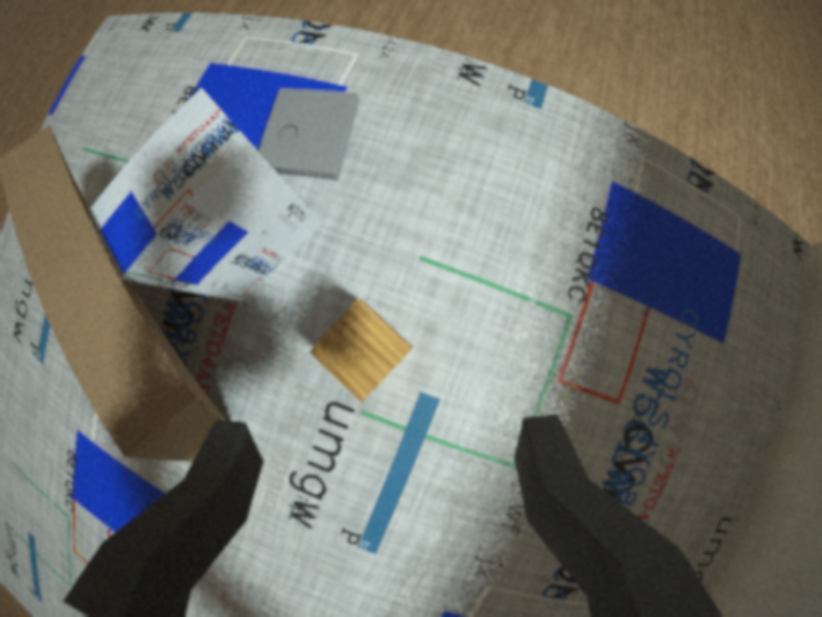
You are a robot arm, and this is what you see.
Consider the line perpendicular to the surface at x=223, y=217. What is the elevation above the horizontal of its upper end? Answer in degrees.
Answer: 0 degrees
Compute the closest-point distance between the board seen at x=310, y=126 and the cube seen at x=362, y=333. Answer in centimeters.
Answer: 9 cm
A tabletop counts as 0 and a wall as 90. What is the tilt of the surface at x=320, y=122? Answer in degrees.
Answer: 0 degrees
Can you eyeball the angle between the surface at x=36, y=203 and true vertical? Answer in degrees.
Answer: 62 degrees
